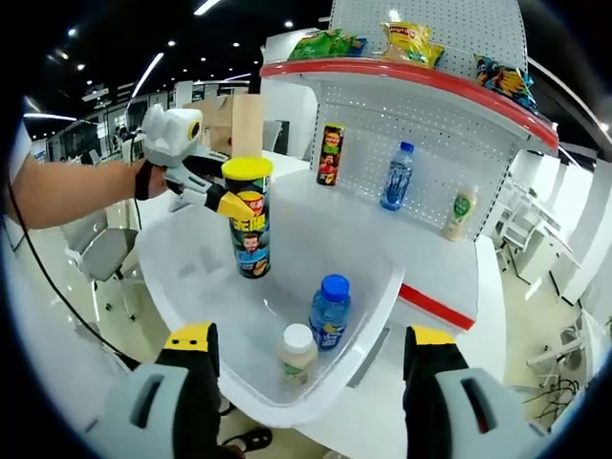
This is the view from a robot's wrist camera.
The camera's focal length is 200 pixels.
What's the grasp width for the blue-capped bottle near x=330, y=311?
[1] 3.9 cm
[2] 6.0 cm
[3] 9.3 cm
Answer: [2] 6.0 cm
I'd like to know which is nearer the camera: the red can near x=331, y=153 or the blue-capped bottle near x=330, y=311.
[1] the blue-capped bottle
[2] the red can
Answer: [1] the blue-capped bottle
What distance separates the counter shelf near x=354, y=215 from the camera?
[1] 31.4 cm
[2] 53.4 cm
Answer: [2] 53.4 cm
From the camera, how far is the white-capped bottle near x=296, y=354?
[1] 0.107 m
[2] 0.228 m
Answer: [2] 0.228 m
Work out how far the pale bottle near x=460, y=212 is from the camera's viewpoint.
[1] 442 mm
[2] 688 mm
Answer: [1] 442 mm
